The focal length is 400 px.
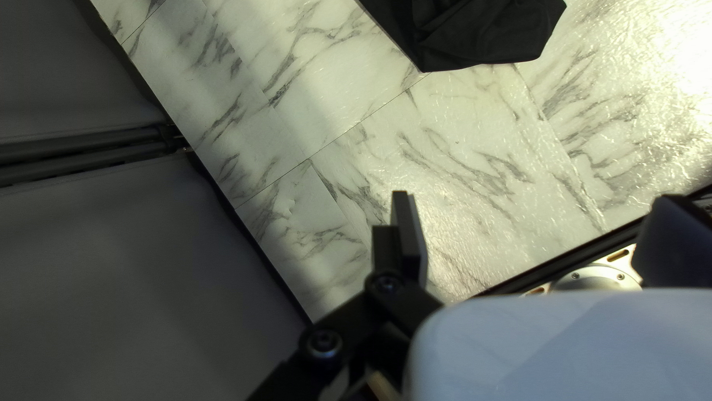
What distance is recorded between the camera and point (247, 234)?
26.39 inches

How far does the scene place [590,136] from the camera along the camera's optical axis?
51.2 cm

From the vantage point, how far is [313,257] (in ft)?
2.128

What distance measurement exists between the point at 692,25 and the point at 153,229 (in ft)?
2.286

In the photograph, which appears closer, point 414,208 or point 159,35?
point 414,208

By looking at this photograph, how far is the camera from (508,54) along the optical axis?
49.5 cm

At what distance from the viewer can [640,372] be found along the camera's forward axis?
63 millimetres

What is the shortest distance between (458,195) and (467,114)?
0.112 m

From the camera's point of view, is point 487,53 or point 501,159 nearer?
point 487,53

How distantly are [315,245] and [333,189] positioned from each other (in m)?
0.099

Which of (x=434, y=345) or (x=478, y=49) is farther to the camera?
(x=478, y=49)

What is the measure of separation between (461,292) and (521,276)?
8.9 cm

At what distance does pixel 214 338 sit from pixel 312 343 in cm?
48.4

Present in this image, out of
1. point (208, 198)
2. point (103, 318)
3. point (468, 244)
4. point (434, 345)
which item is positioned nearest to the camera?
point (434, 345)

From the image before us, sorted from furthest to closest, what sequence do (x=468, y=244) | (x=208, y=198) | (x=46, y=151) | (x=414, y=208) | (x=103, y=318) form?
(x=208, y=198) > (x=468, y=244) > (x=46, y=151) > (x=103, y=318) > (x=414, y=208)

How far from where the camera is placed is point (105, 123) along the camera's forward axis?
54.6 cm

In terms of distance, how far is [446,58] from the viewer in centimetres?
51.4

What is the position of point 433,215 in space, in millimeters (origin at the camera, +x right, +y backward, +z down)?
(111, -587, 8)

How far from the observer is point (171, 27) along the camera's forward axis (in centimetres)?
60.0

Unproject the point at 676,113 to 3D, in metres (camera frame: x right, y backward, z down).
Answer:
(0.386, -0.484, -0.117)

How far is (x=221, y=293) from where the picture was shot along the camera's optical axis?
56.8cm

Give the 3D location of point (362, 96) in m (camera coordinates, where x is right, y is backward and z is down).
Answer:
(0.006, -0.564, -0.160)

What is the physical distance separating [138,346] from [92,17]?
51.4 centimetres
